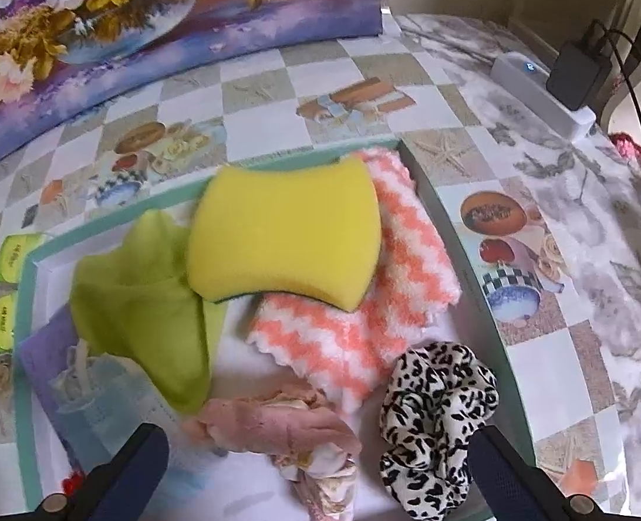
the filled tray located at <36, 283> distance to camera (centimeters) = 22
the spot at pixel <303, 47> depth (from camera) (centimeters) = 36
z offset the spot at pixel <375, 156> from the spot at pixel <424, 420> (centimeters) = 7
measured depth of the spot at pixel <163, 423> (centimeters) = 15
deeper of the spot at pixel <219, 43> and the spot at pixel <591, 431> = spot at pixel <219, 43>
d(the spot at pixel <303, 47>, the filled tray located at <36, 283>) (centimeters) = 35
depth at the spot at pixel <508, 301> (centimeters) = 21
